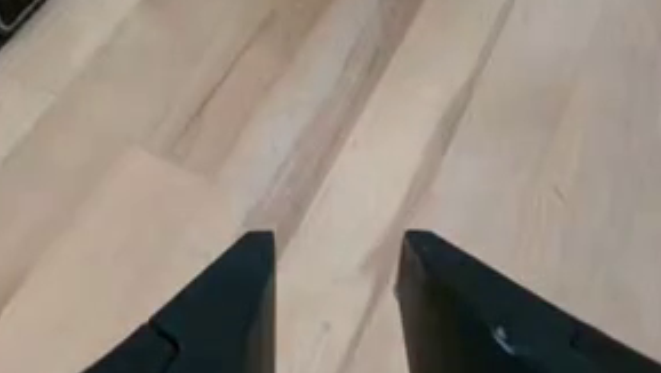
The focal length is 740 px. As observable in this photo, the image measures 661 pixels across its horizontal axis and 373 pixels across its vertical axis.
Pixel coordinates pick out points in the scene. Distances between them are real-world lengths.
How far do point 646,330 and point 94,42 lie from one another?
30.4 cm

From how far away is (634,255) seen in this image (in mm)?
369

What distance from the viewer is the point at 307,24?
0.410 m

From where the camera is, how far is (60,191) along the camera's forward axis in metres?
0.340

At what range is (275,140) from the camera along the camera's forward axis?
37.0 cm

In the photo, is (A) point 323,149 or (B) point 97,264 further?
(A) point 323,149

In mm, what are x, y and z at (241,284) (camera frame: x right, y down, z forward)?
(-11, 11, 86)

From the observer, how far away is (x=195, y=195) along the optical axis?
349mm

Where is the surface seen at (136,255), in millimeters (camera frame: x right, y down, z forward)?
(-88, 31, 331)

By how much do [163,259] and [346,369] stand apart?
9.3 cm

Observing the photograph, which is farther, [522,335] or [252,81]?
[252,81]

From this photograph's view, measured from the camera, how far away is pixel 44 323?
0.310 meters

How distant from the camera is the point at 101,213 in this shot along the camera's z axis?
0.337 m

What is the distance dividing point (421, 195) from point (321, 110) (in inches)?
2.65

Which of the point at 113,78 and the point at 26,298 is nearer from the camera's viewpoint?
the point at 26,298

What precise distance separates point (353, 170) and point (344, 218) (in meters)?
0.027

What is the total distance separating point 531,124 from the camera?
1.304 feet

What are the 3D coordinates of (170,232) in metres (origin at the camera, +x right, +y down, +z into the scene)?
(-0.074, 0.021, 0.338)

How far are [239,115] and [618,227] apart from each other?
19.4 cm

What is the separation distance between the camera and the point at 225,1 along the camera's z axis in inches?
16.16

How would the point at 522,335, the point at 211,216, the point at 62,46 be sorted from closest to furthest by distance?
1. the point at 522,335
2. the point at 211,216
3. the point at 62,46

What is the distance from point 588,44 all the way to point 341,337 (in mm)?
229

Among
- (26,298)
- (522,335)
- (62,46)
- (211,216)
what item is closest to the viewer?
(522,335)
